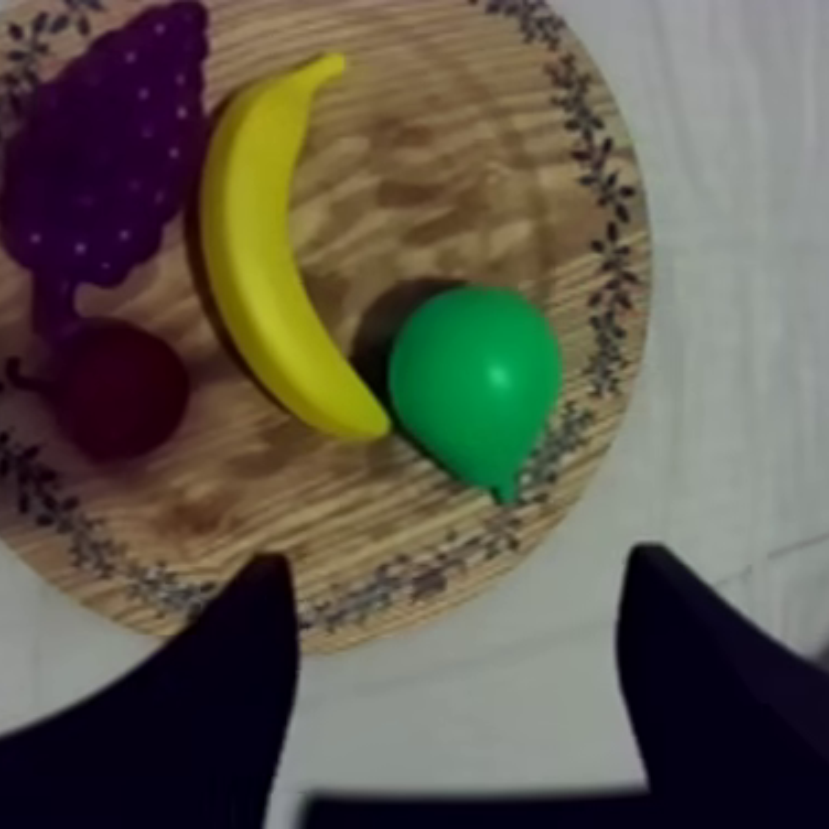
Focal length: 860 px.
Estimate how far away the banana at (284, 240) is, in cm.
33.2
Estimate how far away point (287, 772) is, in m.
0.372
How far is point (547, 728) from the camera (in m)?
0.422
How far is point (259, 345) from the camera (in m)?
0.307
